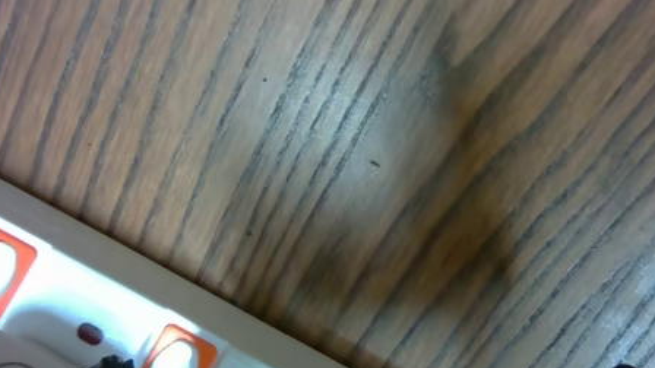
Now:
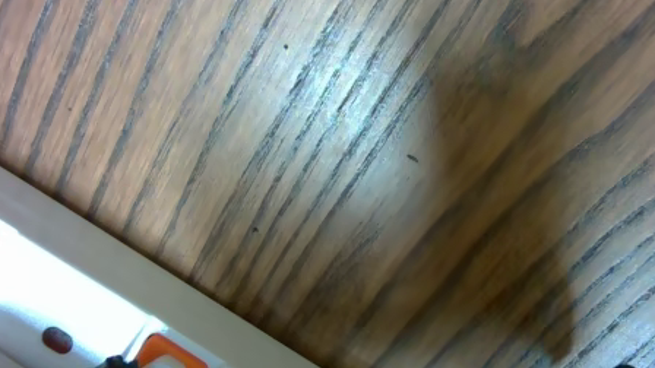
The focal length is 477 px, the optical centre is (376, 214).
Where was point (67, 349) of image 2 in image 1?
[99, 341]
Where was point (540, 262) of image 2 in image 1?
[488, 242]
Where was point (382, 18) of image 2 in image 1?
[340, 52]
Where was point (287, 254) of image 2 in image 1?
[277, 253]
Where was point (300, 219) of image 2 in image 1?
[286, 222]
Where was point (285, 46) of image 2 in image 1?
[264, 79]
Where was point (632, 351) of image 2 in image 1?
[573, 312]
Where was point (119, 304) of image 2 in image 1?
[139, 301]
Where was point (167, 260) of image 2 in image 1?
[177, 266]
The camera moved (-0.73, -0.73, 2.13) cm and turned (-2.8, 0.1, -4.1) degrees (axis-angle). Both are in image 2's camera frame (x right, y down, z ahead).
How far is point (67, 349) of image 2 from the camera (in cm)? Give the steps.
Match in image 1: (99, 341)
Lens distortion: small
With the camera's turn undone = (99, 341) rotated by (2.8, -0.1, 4.1) degrees = (93, 297)
Parallax in y = 297 - 349 = -52 px
Pixels from centre = 297 - 214 = 83 px
Depth = (focal length × move down - pixels from centre × move ahead) / parallax = (477 × (-0.73) - 83 × 2.13) / (-52) = (-348.21 - 176.79) / (-52) = -525 / (-52) = 10.1 cm
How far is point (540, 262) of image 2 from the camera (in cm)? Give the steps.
Match in image 1: (488, 242)
Lens distortion: small
With the camera's turn undone = (488, 242) rotated by (2.8, -0.1, 4.1) degrees = (485, 227)
Parallax in x = 485 - 540 = -55 px
Pixels from centre = 485 - 376 = 109 px
Depth = (focal length × move right - pixels from centre × move ahead) / parallax = (477 × (-0.73) - 109 × 2.13) / (-55) = (-348.21 - 232.17) / (-55) = -580.38 / (-55) = 10.6 cm
